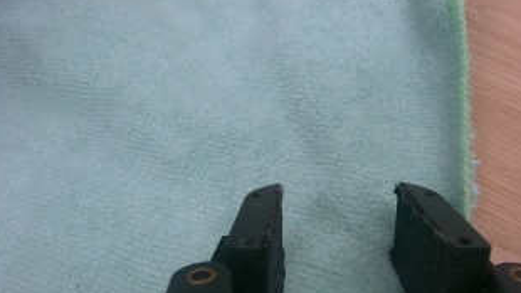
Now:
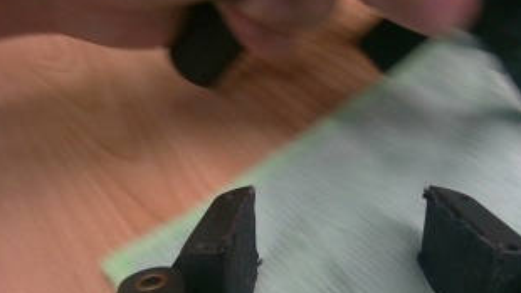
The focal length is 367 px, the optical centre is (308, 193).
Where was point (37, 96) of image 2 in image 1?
out of view
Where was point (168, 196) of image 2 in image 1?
out of view
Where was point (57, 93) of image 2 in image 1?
out of view
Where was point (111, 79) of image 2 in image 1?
out of view
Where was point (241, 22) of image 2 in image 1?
out of view
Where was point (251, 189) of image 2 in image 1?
on the gripper
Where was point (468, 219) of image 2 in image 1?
on the gripper
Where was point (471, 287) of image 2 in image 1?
on the gripper
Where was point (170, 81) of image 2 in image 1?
out of view
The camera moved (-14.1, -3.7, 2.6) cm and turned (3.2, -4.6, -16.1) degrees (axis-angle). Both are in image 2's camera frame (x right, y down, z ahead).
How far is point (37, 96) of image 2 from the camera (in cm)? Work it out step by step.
In image 1: out of view, so can't triangulate
Depth by eye ≈ 17.0 cm
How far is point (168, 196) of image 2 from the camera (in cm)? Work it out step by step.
In image 1: out of view, so can't triangulate
Depth by eye ≈ 13.6 cm
